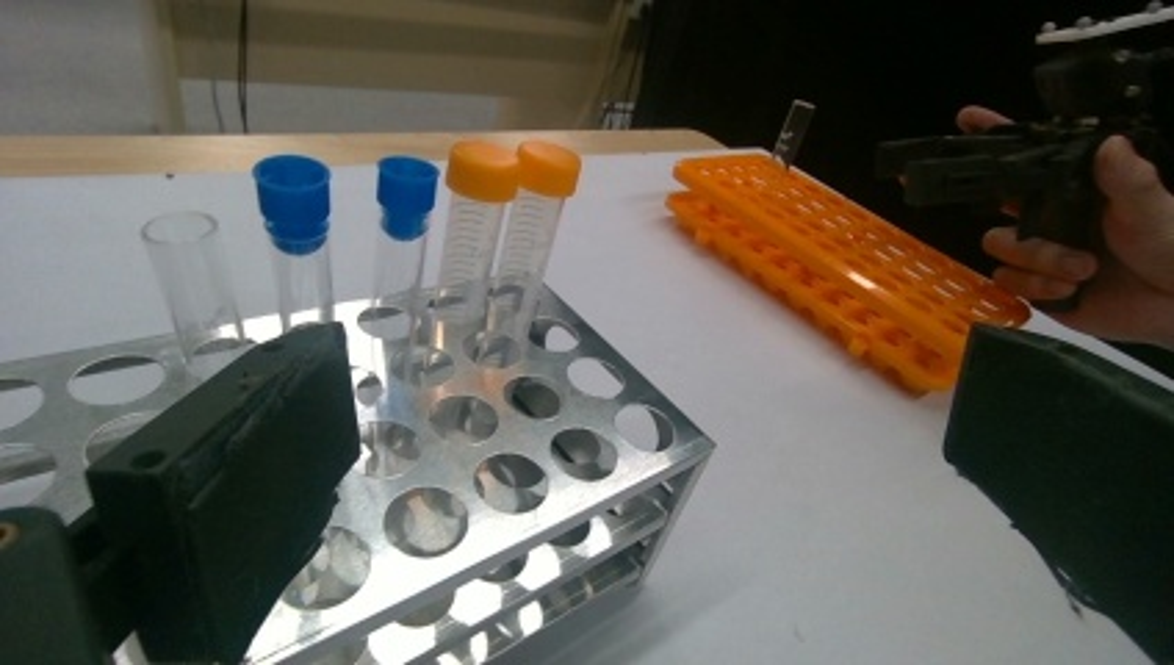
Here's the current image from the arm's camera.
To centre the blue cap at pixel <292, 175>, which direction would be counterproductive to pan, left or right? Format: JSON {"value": "right"}
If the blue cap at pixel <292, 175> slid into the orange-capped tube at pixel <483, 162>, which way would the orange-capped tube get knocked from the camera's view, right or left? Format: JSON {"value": "right"}
